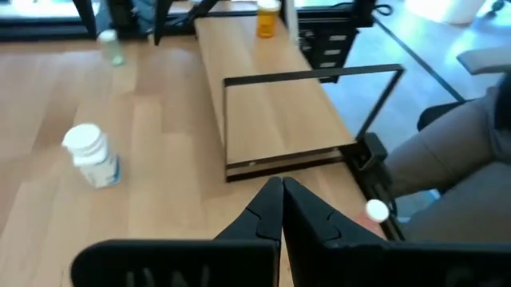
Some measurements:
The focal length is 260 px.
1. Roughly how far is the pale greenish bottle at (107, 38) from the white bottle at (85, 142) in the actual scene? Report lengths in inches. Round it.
11 in
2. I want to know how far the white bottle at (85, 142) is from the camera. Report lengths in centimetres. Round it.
30 cm
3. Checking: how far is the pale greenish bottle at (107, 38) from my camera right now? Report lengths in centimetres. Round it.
48 cm
